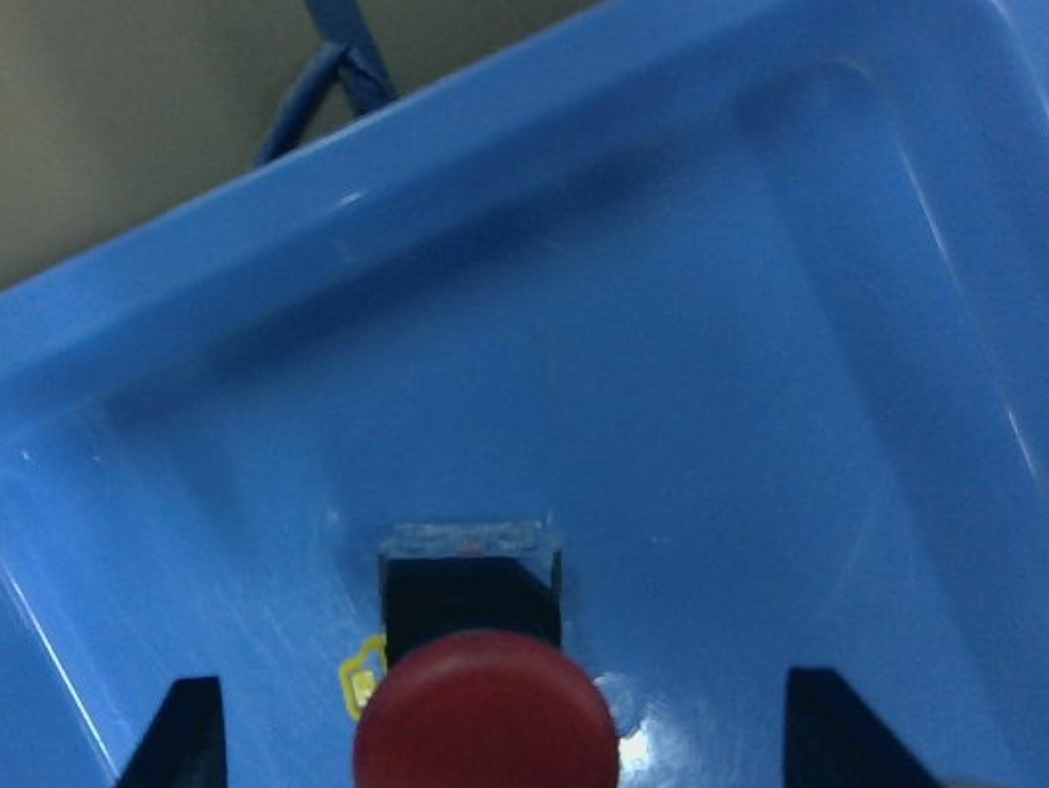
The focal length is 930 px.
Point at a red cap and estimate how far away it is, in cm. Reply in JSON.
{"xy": [488, 737], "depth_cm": 15.1}
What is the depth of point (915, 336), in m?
0.19
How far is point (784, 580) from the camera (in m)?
0.20
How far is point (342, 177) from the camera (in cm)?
15.9
